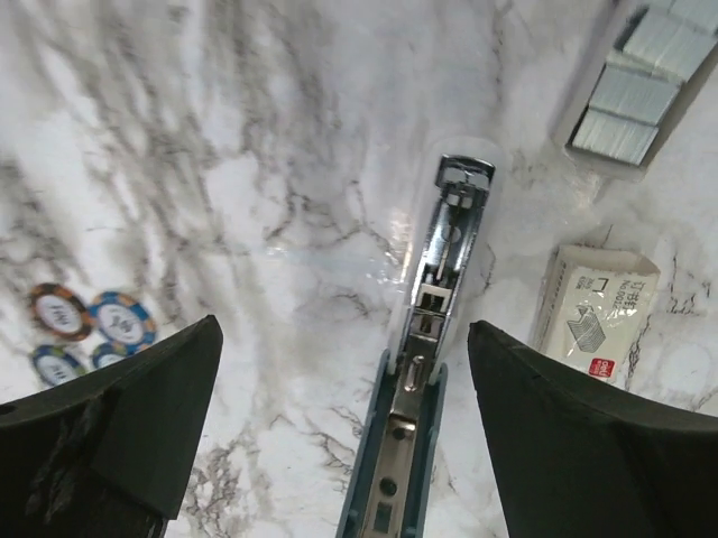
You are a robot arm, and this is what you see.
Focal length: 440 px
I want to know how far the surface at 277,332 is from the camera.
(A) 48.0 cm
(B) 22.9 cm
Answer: B
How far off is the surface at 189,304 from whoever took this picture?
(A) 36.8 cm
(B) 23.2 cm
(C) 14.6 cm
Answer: B
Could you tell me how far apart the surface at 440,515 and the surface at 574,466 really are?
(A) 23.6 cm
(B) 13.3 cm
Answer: A
